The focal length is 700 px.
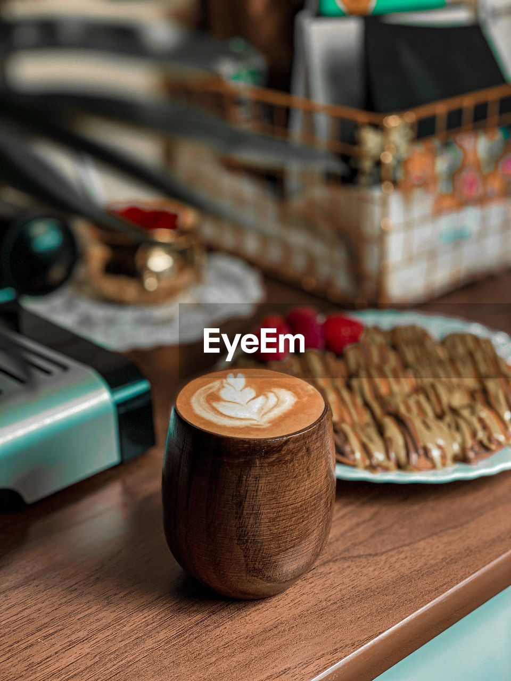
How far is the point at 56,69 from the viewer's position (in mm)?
1061

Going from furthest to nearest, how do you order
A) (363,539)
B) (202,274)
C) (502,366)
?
1. (202,274)
2. (502,366)
3. (363,539)

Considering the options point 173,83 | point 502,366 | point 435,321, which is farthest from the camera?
point 173,83

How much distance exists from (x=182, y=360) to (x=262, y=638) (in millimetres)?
379

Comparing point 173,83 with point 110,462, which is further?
point 173,83

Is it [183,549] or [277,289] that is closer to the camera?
[183,549]

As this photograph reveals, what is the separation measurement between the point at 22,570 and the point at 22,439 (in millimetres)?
84

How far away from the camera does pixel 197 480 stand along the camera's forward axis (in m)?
0.36

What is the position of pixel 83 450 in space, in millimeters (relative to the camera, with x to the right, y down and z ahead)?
(-124, 79, 501)

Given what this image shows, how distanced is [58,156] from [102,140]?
86 centimetres

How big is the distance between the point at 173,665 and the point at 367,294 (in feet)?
1.80

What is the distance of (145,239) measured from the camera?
381 mm

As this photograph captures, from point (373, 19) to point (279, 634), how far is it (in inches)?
28.8

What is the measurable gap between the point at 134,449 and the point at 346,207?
1.41 ft

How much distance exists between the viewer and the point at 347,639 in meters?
0.40

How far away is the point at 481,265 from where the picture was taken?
0.91 metres

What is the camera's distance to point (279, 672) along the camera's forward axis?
378 millimetres

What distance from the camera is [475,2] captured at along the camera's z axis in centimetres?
102

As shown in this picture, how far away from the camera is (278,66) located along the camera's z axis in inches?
40.3

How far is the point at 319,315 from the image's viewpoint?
806 millimetres

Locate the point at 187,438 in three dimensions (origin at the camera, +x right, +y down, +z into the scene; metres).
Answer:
(-0.04, 0.05, 0.37)

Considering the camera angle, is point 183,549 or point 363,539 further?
point 363,539

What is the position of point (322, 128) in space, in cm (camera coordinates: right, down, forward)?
(8, -27, 88)
